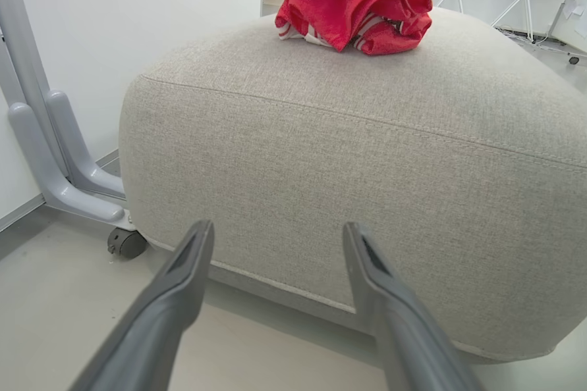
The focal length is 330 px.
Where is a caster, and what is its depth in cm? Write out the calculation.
Pixel: (126, 243)
Edges: (107, 241), (146, 248)
Span in pixels = √((146 − 107)² + (248 − 241)²) = 40 px
Physical span ≈ 6.2 cm
Depth = focal length × physical span ÷ span in pixels = 330 × 6.2 ÷ 40 = 51.1 cm
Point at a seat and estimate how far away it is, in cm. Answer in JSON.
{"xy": [374, 158], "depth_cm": 27.1}
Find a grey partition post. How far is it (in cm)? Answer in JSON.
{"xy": [56, 158], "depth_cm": 53.9}
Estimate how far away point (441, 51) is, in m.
0.347
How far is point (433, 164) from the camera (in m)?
0.260
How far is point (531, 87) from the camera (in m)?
0.291
